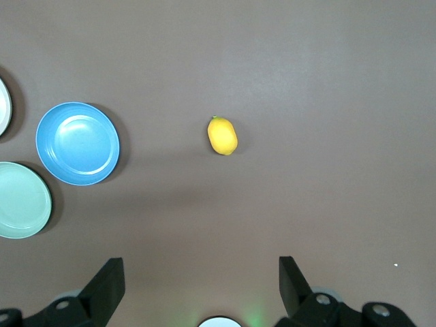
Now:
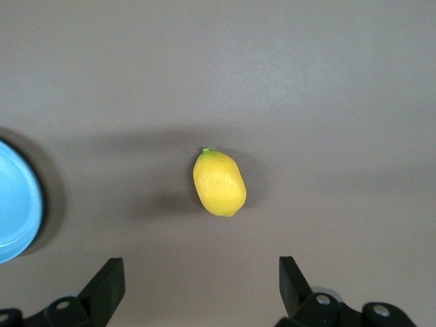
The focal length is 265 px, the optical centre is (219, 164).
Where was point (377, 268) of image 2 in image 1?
[318, 193]
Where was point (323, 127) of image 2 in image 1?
[283, 105]
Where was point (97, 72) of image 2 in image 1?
[154, 72]
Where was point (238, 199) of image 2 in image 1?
[232, 143]
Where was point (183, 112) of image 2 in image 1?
[202, 96]
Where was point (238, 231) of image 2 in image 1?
[233, 168]
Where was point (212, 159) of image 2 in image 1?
[218, 121]
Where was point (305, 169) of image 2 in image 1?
[273, 130]
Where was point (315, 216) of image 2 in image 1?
[279, 159]
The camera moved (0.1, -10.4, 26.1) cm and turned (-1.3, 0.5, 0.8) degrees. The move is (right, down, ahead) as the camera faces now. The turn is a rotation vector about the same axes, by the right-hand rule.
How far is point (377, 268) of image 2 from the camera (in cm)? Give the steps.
In image 1: (318, 193)
Lens distortion: small
With the camera's turn undone = (318, 193) rotated by (1.3, -0.5, -0.8) degrees = (316, 185)
Parallax in y = 185 − 268 = -83 px
Pixels from centre = 185 − 164 = 21 px
Depth = (focal length × move down − pixels from centre × move ahead) / parallax = (265 × (-10.4) − 21 × 26.1) / (-83) = (-2756 − 548.1) / (-83) = -3304.1 / (-83) = 39.8 cm
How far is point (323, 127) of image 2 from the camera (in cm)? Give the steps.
In image 1: (283, 105)
Lens distortion: small
With the camera's turn undone = (283, 105) rotated by (1.3, -0.5, -0.8) degrees = (280, 98)
Parallax in x = 280 − 323 = -43 px
Pixels from centre = 280 − 219 = 61 px
Depth = (focal length × move right − pixels from centre × move ahead) / parallax = (265 × 0.1 − 61 × 26.1) / (-43) = (26.5 − 1592.1) / (-43) = -1565.6 / (-43) = 36.4 cm
